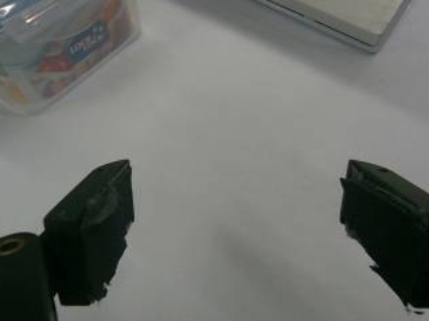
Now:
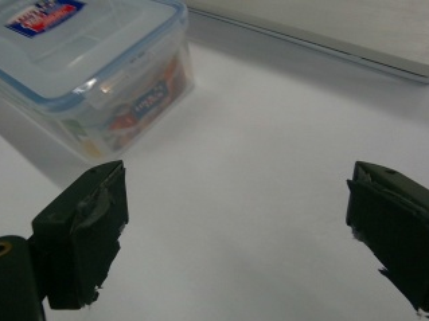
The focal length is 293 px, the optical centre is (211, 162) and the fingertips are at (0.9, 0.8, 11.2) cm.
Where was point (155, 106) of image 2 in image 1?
[94, 51]
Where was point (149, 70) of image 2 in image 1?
[86, 4]
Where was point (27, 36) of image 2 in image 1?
out of view
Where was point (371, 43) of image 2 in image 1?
[325, 6]
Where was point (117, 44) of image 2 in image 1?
out of view
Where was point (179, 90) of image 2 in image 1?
[123, 36]
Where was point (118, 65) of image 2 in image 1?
out of view
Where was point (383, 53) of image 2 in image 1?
[336, 17]
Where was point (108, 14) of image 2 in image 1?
out of view
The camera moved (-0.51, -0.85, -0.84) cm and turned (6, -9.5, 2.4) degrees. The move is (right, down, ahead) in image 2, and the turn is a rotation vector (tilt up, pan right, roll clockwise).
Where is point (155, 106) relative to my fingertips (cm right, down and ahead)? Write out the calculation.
In image 1: (94, 51)
Lens distortion: small, but the parallax is too slight for a reliable depth
Estimated depth ≈ 21.8 cm
Right of the camera = (x - centre x) * depth / focal length = (155 - 211) * 21.8 / 293 = -4.2 cm
Down from the camera = (y - centre y) * depth / focal length = (106 - 162) * 21.8 / 293 = -4.2 cm
Offset = (right, down, depth) - fingertips = (-4.2, -4.2, 21.8) - (0.9, 0.8, 11.2) = (-5.1, -5.0, 10.6) cm
Between the fingers? no
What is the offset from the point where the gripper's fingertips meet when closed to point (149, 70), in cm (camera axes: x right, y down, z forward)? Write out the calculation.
In image 1: (86, 4)
Lens distortion: small
With the camera's turn undone = (86, 4) rotated by (-6, 9.5, -2.4) degrees = (139, 53)
Disparity in y = 53 - 70 = -17 px
Pixels from centre = 53 - 162 = -109 px
Depth = (focal length * move down - pixels from centre * move ahead) / disparity = (293 * (-0.85) - (-109) * (-0.84)) / (-17) = (-249.05 - 91.56) / (-17) = -340.61 / (-17) = 20.0 cm
Right of the camera = (x - centre x) * depth / focal length = (149 - 211) * 20.0 / 293 = -4.2 cm
Down from the camera = (y - centre y) * depth / focal length = (70 - 162) * 20.0 / 293 = -6.3 cm
Offset = (right, down, depth) - fingertips = (-4.2, -6.3, 20.0) - (0.9, 0.8, 11.2) = (-5.1, -7.1, 8.8) cm
Between the fingers? no
